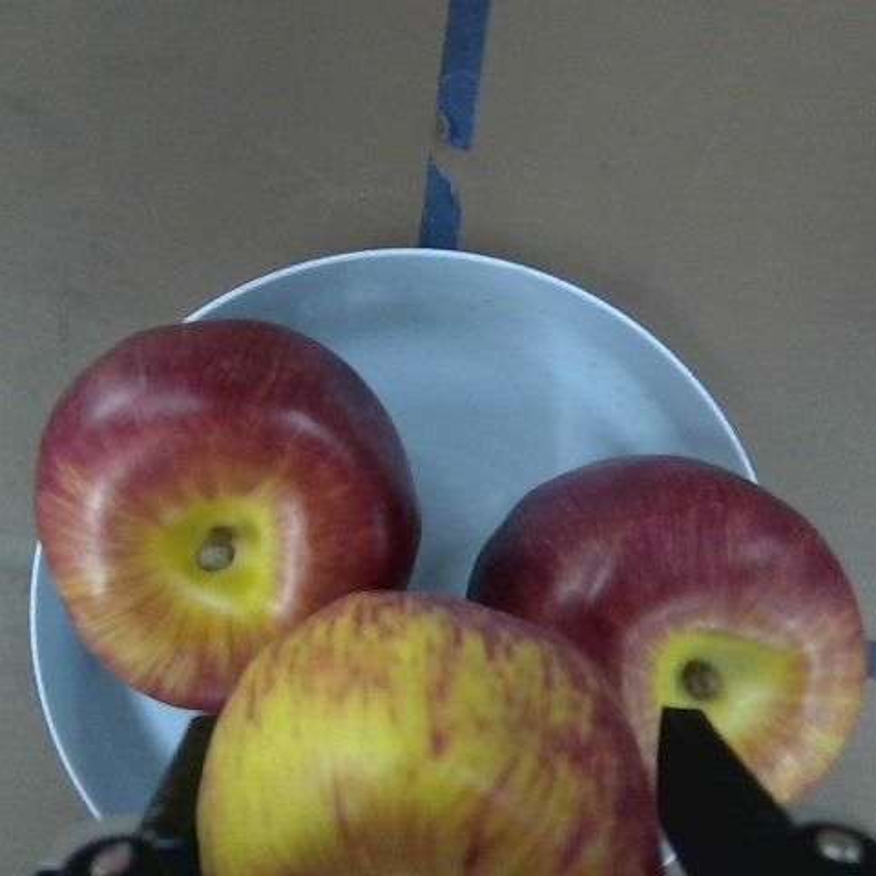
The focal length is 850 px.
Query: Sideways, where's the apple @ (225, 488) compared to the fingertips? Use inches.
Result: My estimate is 1.5 inches to the left.
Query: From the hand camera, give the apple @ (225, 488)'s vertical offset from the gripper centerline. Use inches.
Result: Go 2.0 inches up.
